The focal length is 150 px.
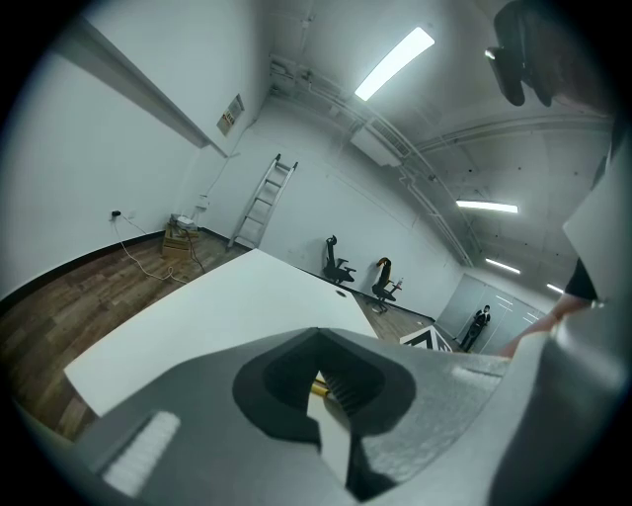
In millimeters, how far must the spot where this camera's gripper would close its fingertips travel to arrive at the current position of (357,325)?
519

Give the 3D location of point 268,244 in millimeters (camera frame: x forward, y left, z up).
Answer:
(2739, 925, 168)

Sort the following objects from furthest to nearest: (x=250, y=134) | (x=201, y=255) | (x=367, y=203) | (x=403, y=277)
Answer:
(x=403, y=277) > (x=367, y=203) > (x=250, y=134) > (x=201, y=255)

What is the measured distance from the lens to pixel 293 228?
278.4cm

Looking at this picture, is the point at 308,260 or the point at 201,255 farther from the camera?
the point at 308,260

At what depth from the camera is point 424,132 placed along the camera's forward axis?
1751mm

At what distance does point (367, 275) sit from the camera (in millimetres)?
3423

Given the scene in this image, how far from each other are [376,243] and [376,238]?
115 mm

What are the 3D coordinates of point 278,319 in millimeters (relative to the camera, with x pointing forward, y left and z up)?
(390, 106, -185)

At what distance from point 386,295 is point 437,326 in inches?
121.86

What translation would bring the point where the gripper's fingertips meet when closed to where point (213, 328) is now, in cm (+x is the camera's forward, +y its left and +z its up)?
(13.6, 21.5, -9.8)

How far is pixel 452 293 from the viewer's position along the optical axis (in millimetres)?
4622

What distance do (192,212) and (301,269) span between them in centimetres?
224.0

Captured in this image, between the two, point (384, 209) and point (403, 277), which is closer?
point (384, 209)

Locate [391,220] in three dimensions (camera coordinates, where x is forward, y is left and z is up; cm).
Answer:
(322.6, -174.0, 76.2)

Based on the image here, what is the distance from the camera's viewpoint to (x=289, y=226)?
2759mm

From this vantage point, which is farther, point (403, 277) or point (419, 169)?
point (403, 277)

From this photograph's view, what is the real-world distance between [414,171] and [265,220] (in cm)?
305.0

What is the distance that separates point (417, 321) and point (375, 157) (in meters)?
4.267

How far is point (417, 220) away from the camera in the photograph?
3.405 meters

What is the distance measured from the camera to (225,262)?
1.882 m

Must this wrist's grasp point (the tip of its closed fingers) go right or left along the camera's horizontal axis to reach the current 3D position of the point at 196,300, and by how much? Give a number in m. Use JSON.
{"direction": "left", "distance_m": 0.284}

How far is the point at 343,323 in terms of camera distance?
20.44 inches

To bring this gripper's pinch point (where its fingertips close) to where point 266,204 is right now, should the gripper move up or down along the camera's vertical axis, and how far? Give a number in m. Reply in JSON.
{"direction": "up", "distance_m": 0.943}

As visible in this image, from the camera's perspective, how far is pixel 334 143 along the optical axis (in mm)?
2540

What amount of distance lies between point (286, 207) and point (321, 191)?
0.729 metres

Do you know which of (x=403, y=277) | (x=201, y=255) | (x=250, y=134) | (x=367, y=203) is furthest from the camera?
(x=403, y=277)
